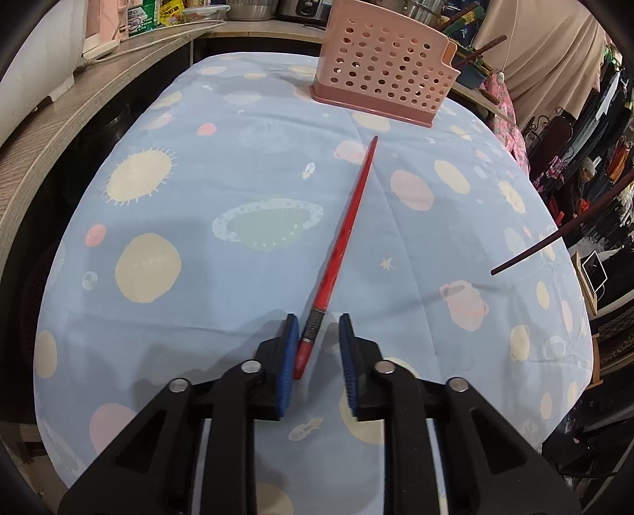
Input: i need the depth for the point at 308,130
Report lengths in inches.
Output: Around 8.6in
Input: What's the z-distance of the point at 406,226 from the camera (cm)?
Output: Around 18.1cm
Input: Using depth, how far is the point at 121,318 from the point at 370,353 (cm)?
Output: Around 13.5cm
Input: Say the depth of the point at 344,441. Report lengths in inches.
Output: Around 3.9in
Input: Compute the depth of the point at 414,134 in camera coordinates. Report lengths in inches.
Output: Around 10.5in
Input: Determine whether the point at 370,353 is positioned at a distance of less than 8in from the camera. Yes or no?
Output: Yes
